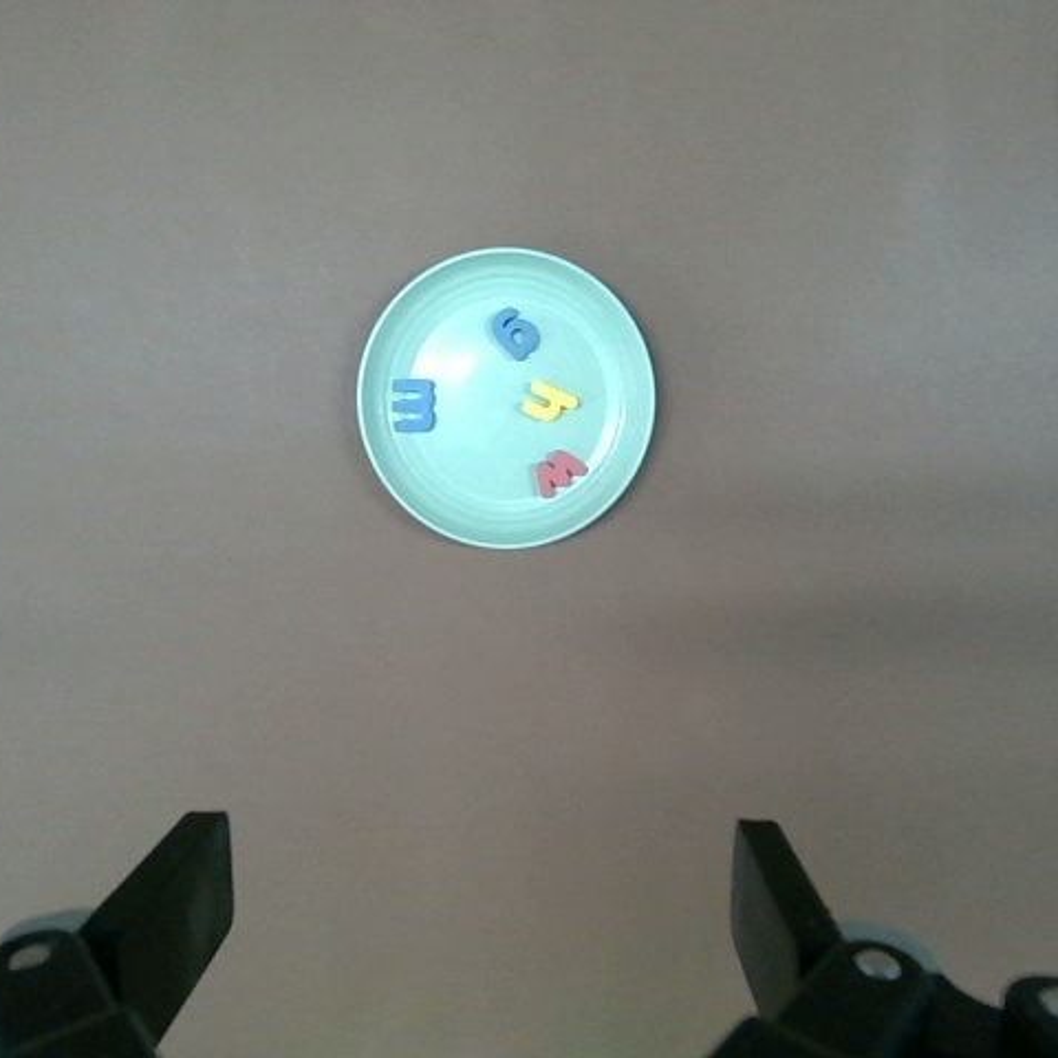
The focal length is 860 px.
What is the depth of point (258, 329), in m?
0.589
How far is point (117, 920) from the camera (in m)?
0.115
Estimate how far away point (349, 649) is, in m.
0.625
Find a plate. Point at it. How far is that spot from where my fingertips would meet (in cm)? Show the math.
Where the fingertips would meet: pixel (484, 861), depth ≈ 16.4 cm
Plate: pixel (503, 402), depth ≈ 58.9 cm
Forward = object depth - fingertip depth = 58.9 - 16.4 = 42.5 cm
Right of the fingertips ≈ -1.3 cm
Down from the fingertips ≈ -15.6 cm
Straight-line distance = √(forward² + right² + down²) = √(42.5² + (-1.3)² + (-15.6)²) = 45.3 cm
